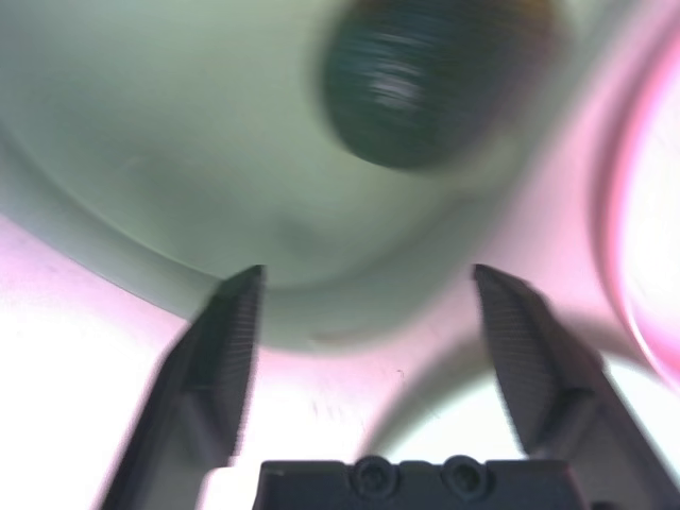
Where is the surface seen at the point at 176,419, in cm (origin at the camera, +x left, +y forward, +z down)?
(3.1, 8.1, 3.2)

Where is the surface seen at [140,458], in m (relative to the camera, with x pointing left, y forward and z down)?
(0.034, 0.073, 0.036)

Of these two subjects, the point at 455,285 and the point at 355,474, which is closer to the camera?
the point at 355,474

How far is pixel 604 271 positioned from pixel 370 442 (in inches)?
4.76

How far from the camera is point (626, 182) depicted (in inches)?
6.63

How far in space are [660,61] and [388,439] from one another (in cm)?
18.4

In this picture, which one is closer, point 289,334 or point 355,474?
point 355,474

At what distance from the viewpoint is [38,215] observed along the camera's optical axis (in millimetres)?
137

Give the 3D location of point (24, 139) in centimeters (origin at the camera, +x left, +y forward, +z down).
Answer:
(9.9, 13.2, -3.7)

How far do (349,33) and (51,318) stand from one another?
14.0 cm

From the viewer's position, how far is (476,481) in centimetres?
6.3

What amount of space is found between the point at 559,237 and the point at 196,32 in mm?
155

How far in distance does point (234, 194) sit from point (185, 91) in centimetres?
3.7

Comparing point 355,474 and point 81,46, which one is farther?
point 81,46

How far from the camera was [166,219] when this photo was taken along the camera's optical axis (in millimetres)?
146

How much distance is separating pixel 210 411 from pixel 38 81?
0.117 metres

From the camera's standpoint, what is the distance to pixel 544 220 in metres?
0.166

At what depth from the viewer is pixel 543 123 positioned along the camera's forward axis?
161 millimetres

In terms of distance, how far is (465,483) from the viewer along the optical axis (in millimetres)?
63

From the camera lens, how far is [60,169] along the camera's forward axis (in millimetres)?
136

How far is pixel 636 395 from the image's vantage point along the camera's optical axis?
0.177 meters
